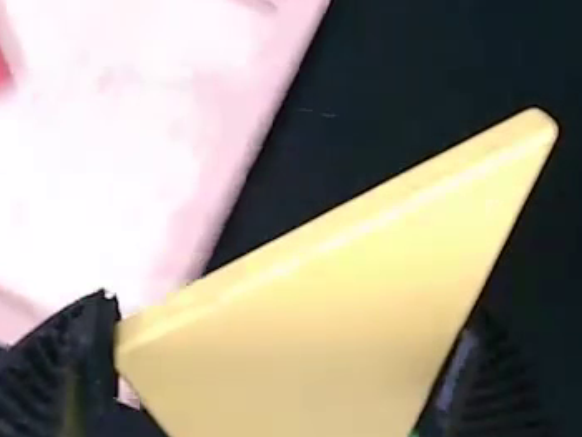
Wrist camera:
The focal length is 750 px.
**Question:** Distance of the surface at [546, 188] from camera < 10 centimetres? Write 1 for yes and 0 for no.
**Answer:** 0

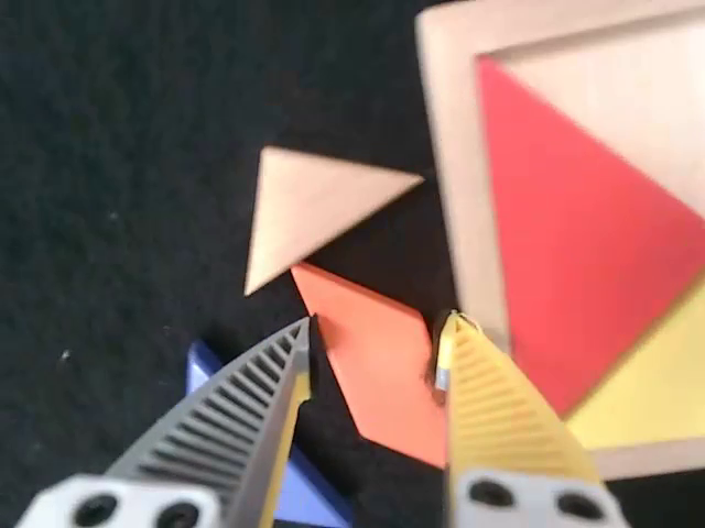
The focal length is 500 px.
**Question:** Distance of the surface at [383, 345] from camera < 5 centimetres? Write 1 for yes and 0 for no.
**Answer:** 0

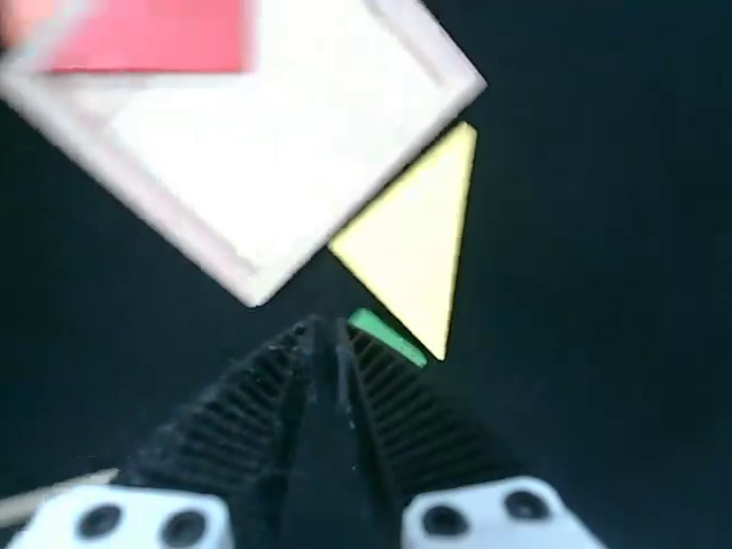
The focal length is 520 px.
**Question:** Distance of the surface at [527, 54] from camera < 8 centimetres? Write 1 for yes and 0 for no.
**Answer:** 0

